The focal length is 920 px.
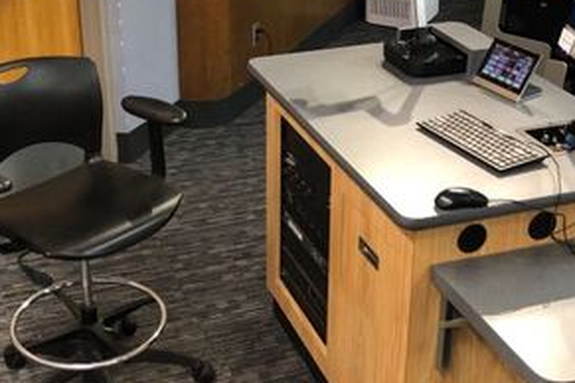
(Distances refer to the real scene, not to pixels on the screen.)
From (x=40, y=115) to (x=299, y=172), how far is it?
2.50 ft

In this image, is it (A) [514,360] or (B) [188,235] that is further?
(B) [188,235]

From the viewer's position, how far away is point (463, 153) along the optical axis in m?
2.16

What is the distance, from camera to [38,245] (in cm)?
232

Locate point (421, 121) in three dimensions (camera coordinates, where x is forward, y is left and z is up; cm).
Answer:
(233, -34, 18)

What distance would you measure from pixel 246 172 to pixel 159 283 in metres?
0.88

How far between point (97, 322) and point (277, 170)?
70 centimetres

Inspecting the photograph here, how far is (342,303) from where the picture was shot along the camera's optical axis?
238cm

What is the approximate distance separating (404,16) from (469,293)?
12.6 ft

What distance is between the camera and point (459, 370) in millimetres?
2133

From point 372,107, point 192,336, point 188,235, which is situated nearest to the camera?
point 372,107

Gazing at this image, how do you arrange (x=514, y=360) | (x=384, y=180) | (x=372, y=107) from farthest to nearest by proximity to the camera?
(x=372, y=107) > (x=384, y=180) > (x=514, y=360)

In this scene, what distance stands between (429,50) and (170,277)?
122 cm

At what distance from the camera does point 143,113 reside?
2.62m

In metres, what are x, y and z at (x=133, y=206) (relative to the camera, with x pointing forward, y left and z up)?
(2.50, 0.42, -0.04)

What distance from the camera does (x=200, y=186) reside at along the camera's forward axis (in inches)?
150

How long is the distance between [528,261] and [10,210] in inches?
54.1

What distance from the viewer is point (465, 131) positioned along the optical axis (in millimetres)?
2243

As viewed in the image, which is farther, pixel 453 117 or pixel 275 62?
pixel 275 62

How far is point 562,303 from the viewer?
1837mm

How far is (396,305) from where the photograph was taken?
6.78 feet

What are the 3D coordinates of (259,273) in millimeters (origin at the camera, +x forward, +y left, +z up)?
(3237, 98, -284)

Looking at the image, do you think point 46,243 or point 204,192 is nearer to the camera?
point 46,243
